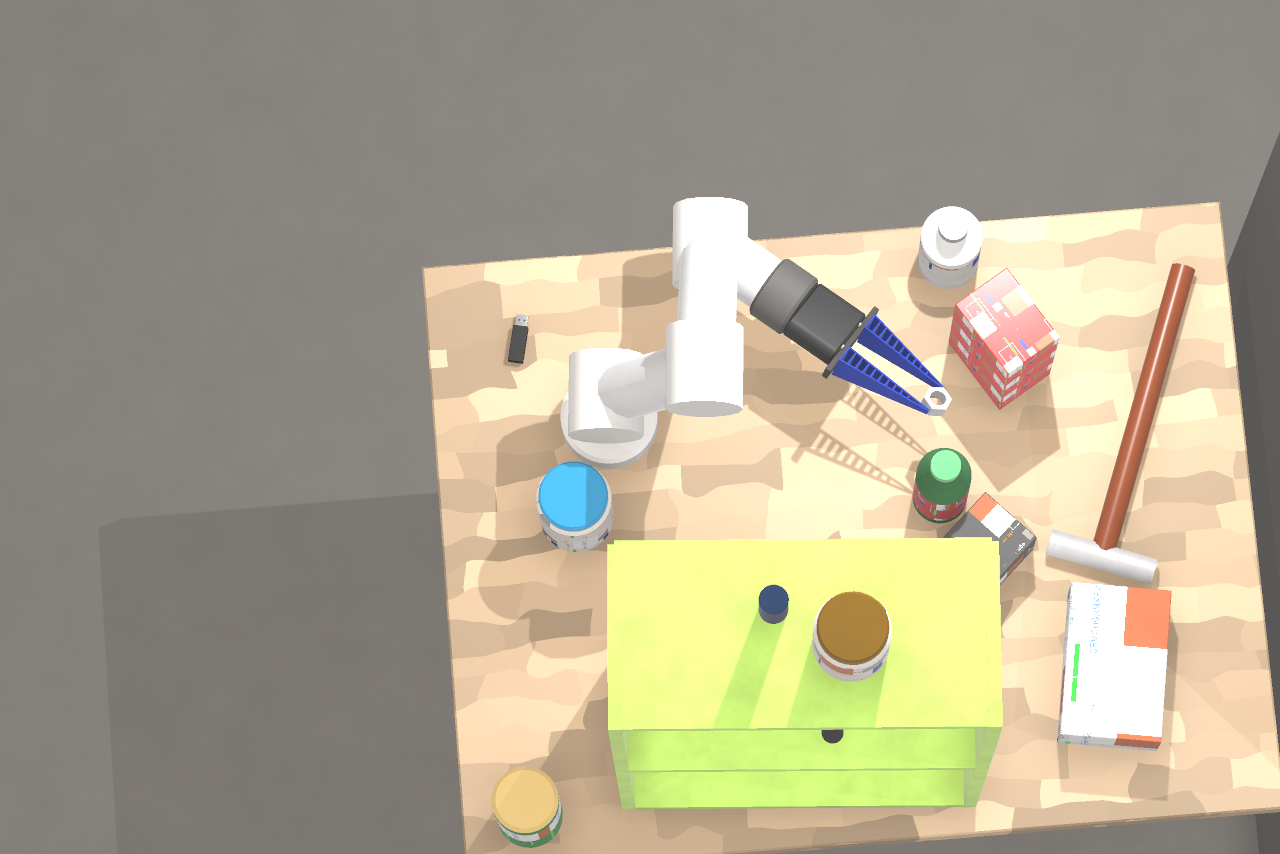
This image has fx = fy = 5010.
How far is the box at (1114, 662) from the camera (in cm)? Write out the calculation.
Actual size ~ 16.2 cm
Endpoints: (1108, 746), (1120, 586)
Size in the image = sqrt((1120 - 1108)**2 + (746 - 586)**2) = 160 px
Depth = focal length * actual size / size in the image = 5010 * 16.2 / 160 = 507.3 cm
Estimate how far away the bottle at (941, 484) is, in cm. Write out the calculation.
Actual size ~ 5.4 cm
Endpoints: (915, 480), (968, 490)
Size in the image = sqrt((968 - 915)**2 + (490 - 480)**2) = 54 px
Depth = focal length * actual size / size in the image = 5010 * 5.4 / 54 = 501.0 cm
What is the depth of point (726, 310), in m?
4.906
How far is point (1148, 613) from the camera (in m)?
5.002
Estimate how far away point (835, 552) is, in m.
4.538
